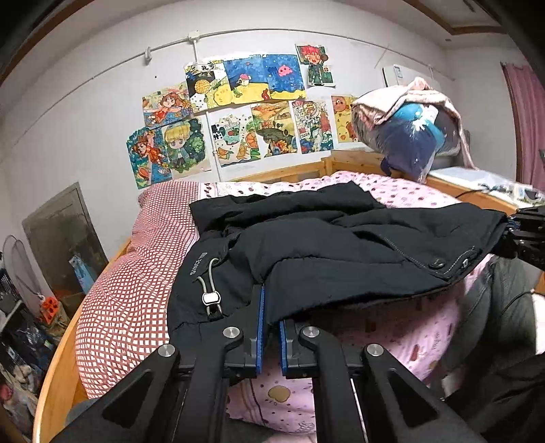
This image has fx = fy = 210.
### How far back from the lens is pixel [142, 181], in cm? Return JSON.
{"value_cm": 112.3}

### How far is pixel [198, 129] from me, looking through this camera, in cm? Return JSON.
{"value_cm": 109.8}

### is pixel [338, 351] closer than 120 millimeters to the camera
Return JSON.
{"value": true}

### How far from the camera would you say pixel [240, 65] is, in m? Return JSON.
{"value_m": 0.985}

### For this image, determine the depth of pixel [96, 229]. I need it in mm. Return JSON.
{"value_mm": 1133}

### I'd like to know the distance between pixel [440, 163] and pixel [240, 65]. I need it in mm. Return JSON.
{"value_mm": 1242}

